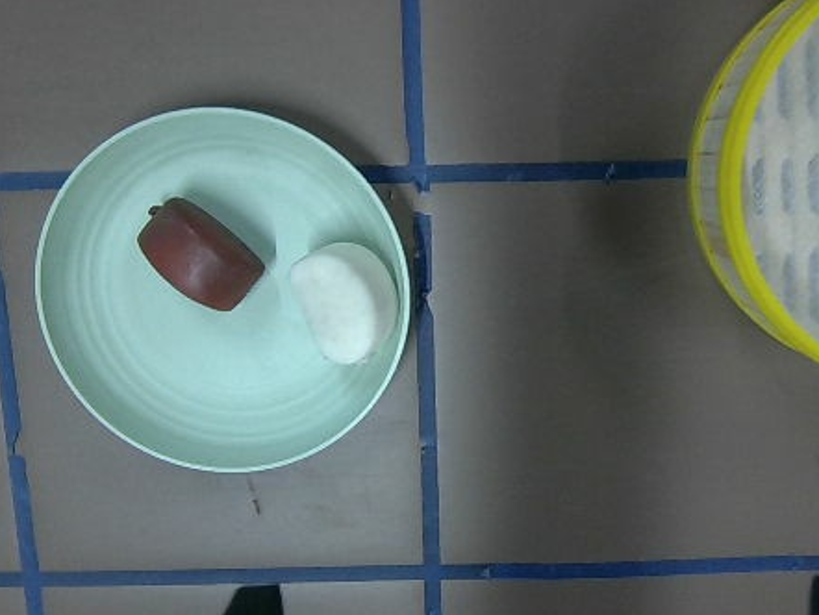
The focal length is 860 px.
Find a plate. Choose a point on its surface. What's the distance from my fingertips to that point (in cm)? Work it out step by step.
Where the fingertips would meet: at (540, 606), depth: about 16.0 cm
Plate: at (206, 388), depth: about 48.9 cm
Forward = object depth - fingertip depth = 48.9 - 16.0 = 32.9 cm
Right of the fingertips: about -16.4 cm
Down from the fingertips: about -0.6 cm
Total distance = sqrt(forward^2 + right^2 + down^2) = sqrt(32.9^2 + (-16.4)^2 + (-0.6)^2) = 36.8 cm
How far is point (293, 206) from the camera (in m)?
0.47
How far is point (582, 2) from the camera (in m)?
0.46
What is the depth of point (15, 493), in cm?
50.8
